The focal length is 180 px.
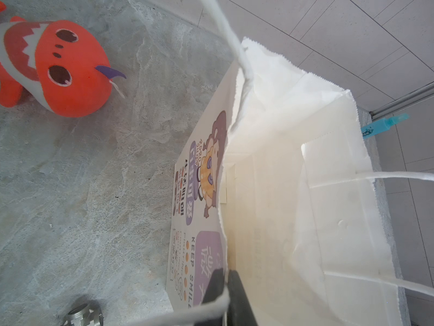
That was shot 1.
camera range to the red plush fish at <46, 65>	24 cm
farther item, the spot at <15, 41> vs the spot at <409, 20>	The spot at <409, 20>
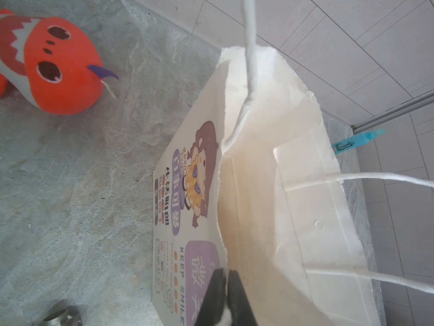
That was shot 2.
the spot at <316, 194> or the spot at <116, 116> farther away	The spot at <116, 116>
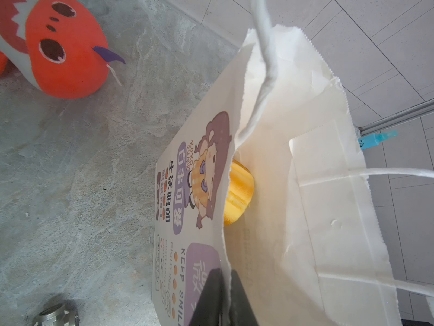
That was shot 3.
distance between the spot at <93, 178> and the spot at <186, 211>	21 cm
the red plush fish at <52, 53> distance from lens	23 cm
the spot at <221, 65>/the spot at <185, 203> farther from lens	The spot at <221, 65>
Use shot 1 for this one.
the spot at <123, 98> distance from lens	36 cm
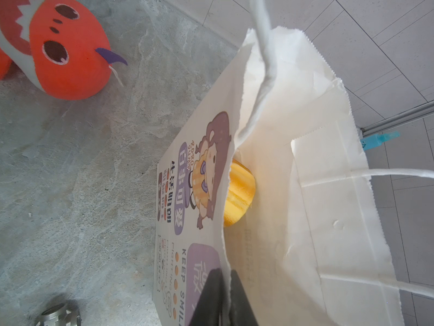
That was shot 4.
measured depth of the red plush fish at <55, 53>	23 cm
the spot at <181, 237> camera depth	15 cm
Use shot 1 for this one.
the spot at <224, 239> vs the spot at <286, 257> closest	The spot at <224, 239>
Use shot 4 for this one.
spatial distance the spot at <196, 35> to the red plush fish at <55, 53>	32 cm
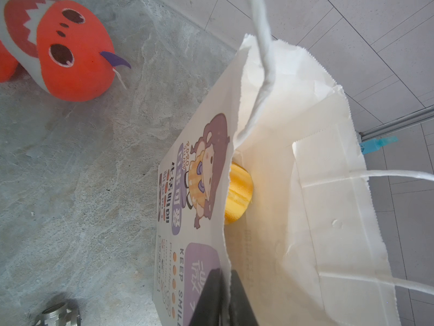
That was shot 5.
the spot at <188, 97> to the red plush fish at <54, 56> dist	22 cm
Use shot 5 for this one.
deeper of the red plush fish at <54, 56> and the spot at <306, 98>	The red plush fish at <54, 56>
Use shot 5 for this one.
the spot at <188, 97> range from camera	41 cm
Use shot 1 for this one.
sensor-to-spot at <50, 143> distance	29 cm
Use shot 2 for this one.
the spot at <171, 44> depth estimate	47 cm
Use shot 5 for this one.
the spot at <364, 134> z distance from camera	80 cm
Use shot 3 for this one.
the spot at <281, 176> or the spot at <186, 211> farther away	The spot at <281, 176>
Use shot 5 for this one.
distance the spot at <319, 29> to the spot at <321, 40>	3 cm
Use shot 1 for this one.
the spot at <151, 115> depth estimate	38 cm
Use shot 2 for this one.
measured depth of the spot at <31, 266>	24 cm
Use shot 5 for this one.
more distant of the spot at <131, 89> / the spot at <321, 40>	The spot at <321, 40>
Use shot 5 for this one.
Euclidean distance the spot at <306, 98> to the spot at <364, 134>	83 cm
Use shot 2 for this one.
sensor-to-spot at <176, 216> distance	18 cm
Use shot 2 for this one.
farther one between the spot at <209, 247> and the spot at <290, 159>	The spot at <290, 159>
